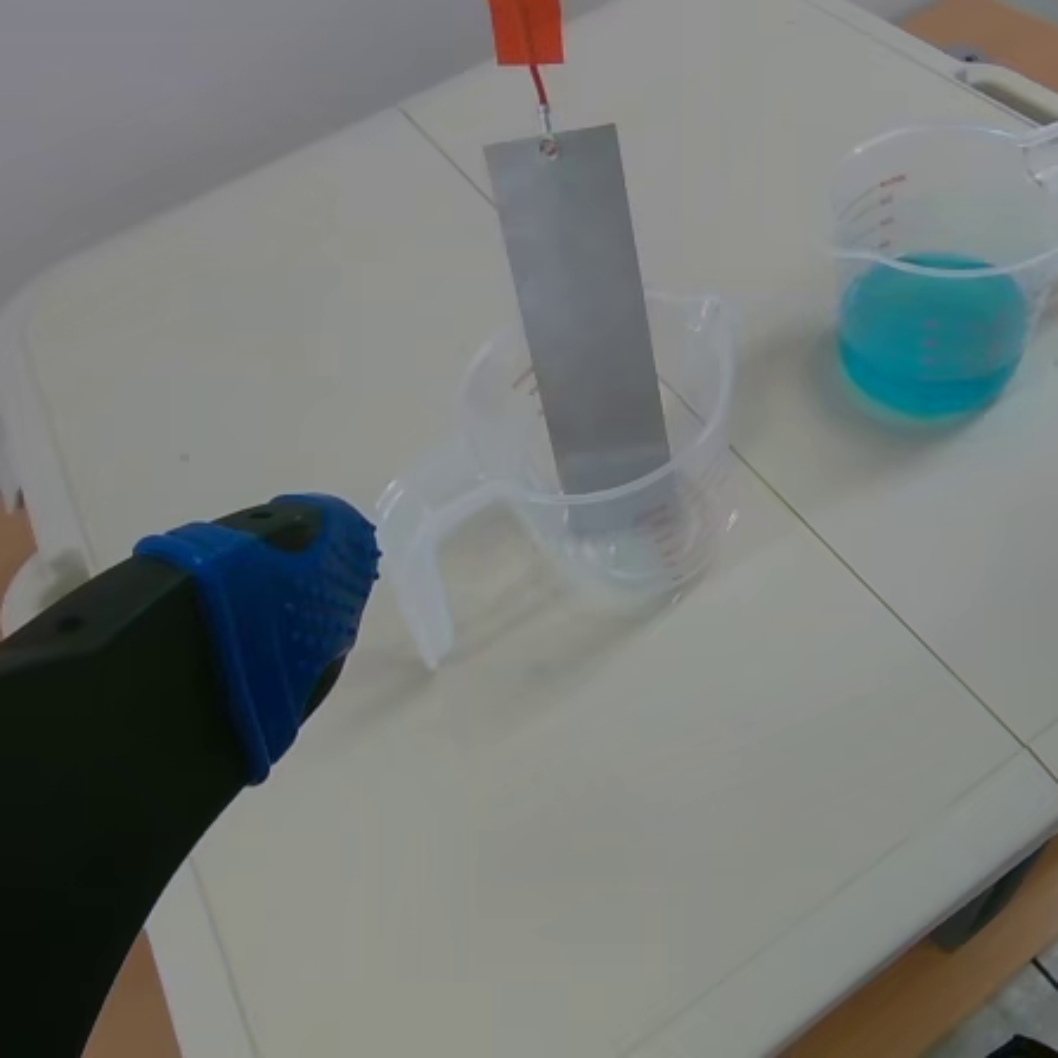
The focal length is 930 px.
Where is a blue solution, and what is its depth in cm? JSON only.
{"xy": [931, 346], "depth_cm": 36.0}
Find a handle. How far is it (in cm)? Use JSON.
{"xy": [424, 502], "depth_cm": 31.0}
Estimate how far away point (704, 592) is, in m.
0.353
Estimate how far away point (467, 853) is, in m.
0.305
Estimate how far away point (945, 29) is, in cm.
96.5
